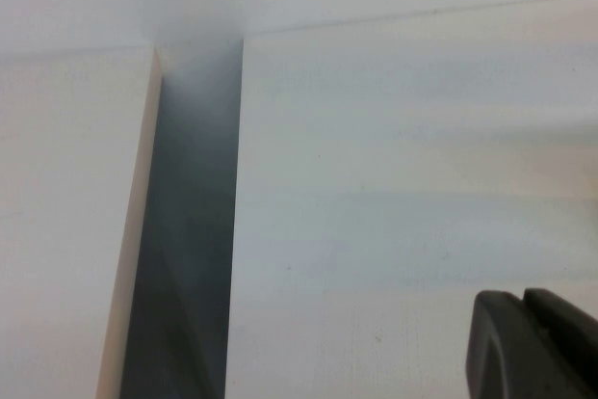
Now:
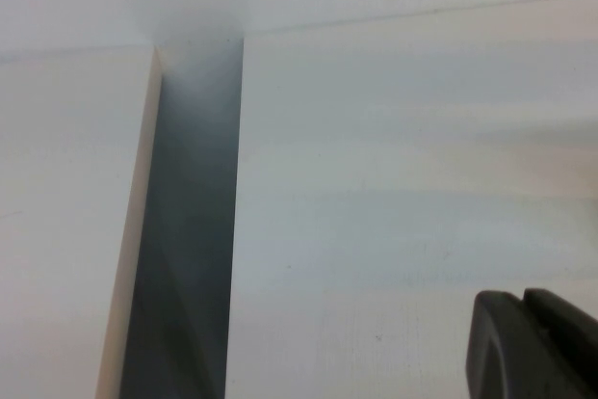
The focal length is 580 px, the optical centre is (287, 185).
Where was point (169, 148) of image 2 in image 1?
[169, 150]
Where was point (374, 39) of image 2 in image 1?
[373, 40]
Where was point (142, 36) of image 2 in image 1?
[141, 38]
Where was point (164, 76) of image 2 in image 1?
[164, 78]
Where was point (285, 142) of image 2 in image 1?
[285, 143]
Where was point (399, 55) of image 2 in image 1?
[398, 56]
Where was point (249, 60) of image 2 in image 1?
[249, 61]
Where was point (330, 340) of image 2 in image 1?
[330, 342]
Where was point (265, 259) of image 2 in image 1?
[265, 261]
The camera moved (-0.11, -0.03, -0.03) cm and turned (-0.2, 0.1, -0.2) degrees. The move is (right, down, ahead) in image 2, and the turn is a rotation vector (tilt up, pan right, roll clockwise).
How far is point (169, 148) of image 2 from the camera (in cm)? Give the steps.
Same point in image 1: (169, 150)
Lens distortion: small
Corrected for the turn = (169, 150) rotated by (0.2, -0.1, 0.2) degrees = (168, 148)
Parallax in x = 168 - 169 = -1 px, too small to triangulate
Estimated depth ≈ 71.9 cm
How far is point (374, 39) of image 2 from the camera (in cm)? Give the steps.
Same point in image 1: (373, 40)
Lens distortion: small
Corrected for the turn = (373, 40) rotated by (0.2, -0.1, 0.2) degrees = (373, 38)
Parallax in x = 373 - 374 = -1 px, too small to triangulate
Estimated depth ≈ 56.7 cm
